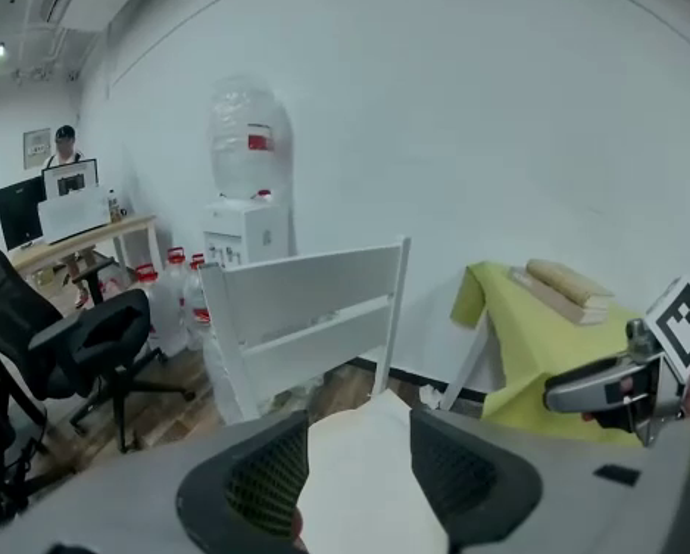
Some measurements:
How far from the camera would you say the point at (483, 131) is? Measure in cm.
about 63.9 centimetres
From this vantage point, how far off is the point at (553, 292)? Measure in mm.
about 438 millimetres
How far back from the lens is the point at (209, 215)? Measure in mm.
about 879 millimetres
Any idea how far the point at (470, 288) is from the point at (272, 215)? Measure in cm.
about 89.1 centimetres
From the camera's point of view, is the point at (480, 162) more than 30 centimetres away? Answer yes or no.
yes
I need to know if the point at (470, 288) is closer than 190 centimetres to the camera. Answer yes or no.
yes
